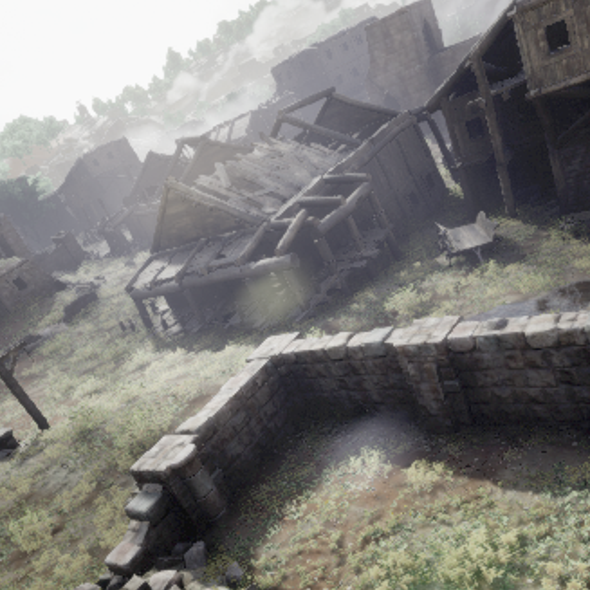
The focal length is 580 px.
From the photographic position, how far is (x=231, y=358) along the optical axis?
71.4 feet

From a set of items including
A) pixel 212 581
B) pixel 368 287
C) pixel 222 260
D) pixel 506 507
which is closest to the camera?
pixel 506 507

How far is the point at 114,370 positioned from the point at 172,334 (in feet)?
11.0

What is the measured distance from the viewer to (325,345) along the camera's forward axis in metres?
15.3

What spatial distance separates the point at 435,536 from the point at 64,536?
1009 centimetres

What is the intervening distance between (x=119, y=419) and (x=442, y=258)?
14740 millimetres

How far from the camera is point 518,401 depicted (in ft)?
41.4

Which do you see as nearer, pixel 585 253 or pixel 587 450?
pixel 587 450

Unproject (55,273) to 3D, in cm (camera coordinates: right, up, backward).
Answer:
(-2053, 157, -5079)

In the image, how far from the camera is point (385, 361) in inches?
558

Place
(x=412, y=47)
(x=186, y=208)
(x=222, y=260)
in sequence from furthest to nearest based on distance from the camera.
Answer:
(x=412, y=47) > (x=186, y=208) > (x=222, y=260)

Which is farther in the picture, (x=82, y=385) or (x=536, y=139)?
(x=536, y=139)

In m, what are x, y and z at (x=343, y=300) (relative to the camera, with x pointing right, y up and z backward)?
(2.06, -0.33, -24.34)

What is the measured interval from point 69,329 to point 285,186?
1621 centimetres

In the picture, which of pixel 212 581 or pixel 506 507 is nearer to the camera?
pixel 506 507

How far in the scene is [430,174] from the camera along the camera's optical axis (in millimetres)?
35618

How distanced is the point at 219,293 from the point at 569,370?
67.4 feet

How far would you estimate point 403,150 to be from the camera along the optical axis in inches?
1327

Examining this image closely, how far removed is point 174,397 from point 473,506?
1185cm

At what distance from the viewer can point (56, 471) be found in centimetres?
1769

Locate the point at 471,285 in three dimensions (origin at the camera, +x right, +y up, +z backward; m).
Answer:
(6.67, 0.25, -21.74)

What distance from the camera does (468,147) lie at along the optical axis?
28875mm

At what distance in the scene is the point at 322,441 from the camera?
14.9 meters
